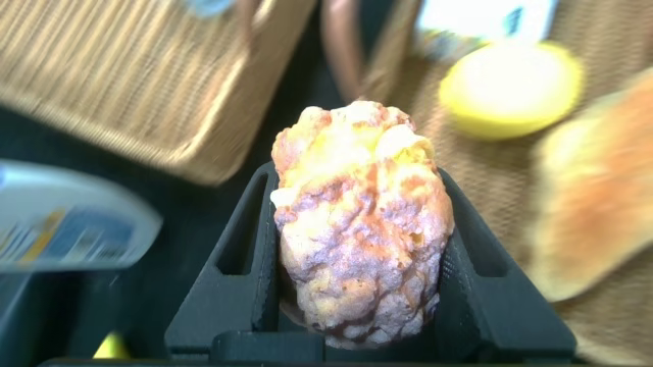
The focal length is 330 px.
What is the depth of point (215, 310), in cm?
6.7
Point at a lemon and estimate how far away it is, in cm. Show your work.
Location: (511, 87)
Endpoints: (511, 42), (511, 137)
Size in pixels = 137 - 42 = 95 px
Actual size: about 6.0 cm
Depth = focal length * actual size / size in pixels = 330 * 6.0 / 95 = 20.8 cm
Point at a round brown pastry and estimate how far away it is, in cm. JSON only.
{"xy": [363, 215], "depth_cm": 7.8}
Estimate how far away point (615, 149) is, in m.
0.184
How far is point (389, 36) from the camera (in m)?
0.207
